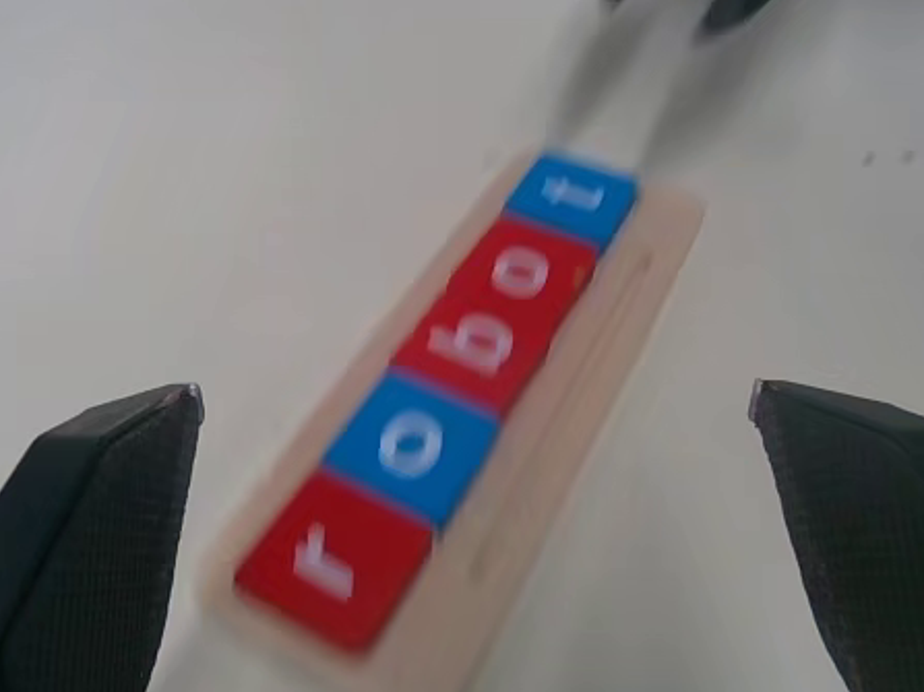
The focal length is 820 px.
Q: How far from the camera would you say the red block @ <337, 560> is (inches)? A rough figure will do. Answer in a sentence.
A: The depth of the red block @ <337, 560> is 7 inches.
Q: Would the red block @ <337, 560> make it through a 3 inches-wide passage? Answer yes or no.
A: yes
Q: For a 2.2 inches opening, is the blue block @ <416, 445> narrow enough? Answer yes or no.
A: yes
Q: Compute the depth of the blue block @ <416, 445> in camera coordinates. Measure in inches. A rough figure will do. Answer in a sentence.
A: The distance between the camera and the blue block @ <416, 445> comes out to 7 inches.
